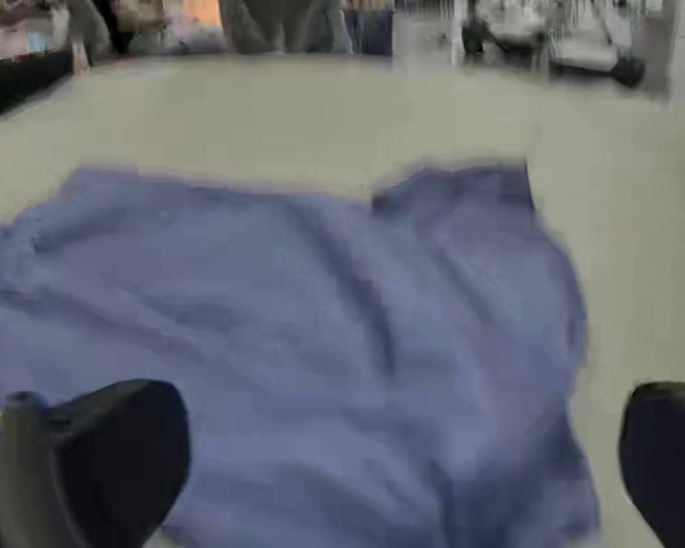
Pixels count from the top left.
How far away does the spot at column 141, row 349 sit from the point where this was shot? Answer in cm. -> 29.3
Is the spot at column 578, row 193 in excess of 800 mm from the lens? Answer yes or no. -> No.
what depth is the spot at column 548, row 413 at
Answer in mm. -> 228
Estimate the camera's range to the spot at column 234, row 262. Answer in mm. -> 367
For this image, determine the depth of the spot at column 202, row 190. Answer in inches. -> 18.3
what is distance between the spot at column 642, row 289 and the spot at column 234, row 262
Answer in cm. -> 38.0
